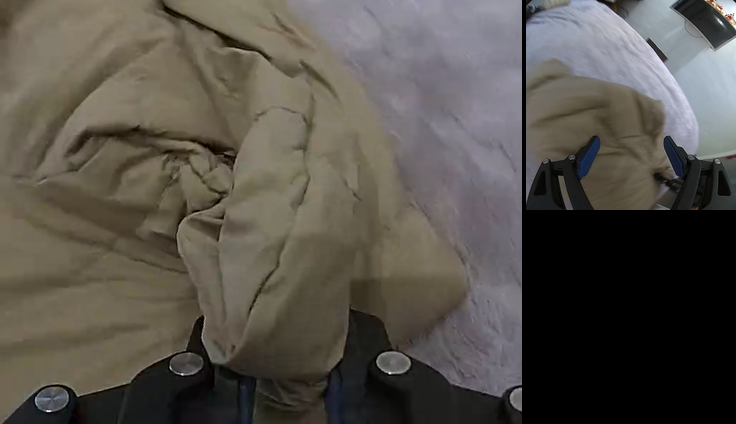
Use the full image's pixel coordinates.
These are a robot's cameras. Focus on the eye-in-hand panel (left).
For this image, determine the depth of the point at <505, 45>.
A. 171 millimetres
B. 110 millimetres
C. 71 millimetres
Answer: B.
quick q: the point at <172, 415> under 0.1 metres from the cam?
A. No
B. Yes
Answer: B.
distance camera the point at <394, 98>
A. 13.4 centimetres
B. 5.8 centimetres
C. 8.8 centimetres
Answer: A.
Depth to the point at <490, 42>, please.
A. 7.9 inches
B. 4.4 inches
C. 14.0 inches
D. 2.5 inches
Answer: B.
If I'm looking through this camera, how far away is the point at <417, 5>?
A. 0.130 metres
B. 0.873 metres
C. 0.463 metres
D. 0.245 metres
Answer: A.
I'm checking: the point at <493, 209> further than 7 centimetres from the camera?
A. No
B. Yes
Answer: B.
